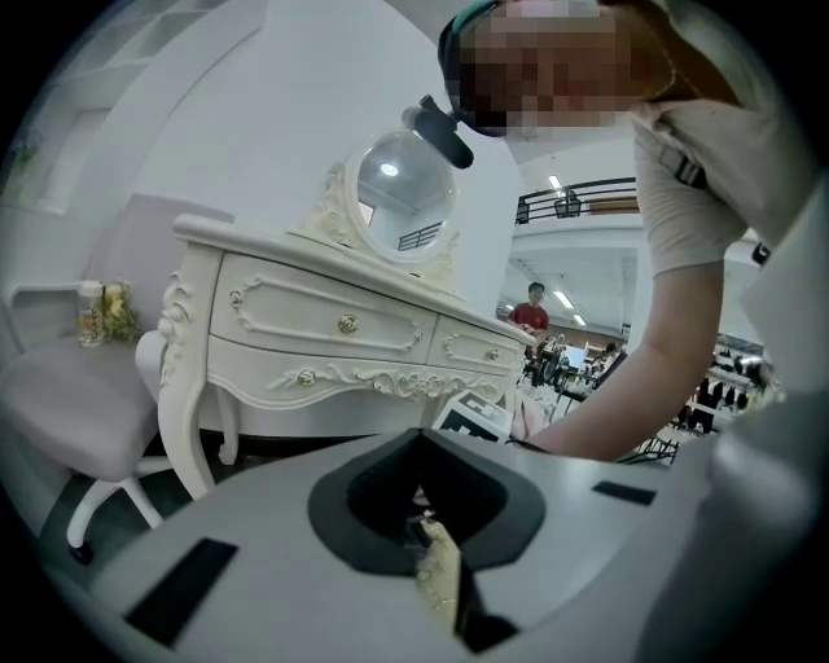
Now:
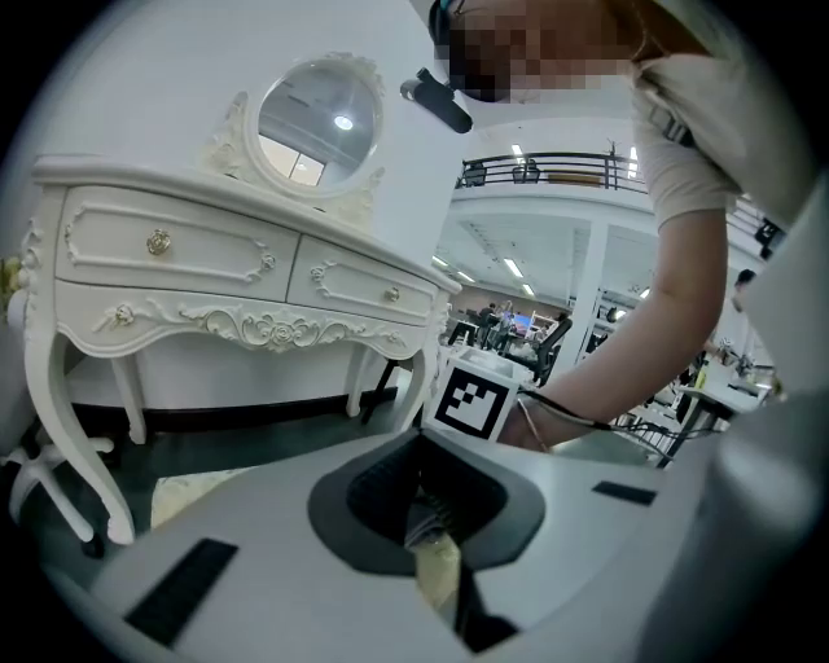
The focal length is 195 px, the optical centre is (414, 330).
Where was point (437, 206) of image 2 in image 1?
[498, 254]
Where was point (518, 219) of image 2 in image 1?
[565, 252]
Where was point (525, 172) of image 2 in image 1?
[566, 205]
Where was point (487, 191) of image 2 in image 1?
[532, 227]
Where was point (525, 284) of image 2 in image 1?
[576, 314]
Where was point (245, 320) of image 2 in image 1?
[400, 379]
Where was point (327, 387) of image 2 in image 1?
[405, 422]
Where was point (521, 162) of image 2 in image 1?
[561, 195]
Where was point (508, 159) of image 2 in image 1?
[548, 194]
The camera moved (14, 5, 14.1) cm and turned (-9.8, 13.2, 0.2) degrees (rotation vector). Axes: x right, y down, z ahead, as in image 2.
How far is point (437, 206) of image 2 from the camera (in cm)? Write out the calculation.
In image 1: (498, 254)
Lens distortion: too large to triangulate
Estimated depth ≈ 99.6 cm
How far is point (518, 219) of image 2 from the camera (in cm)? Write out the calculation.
In image 1: (565, 252)
Lens distortion: too large to triangulate
Estimated depth ≈ 260.8 cm
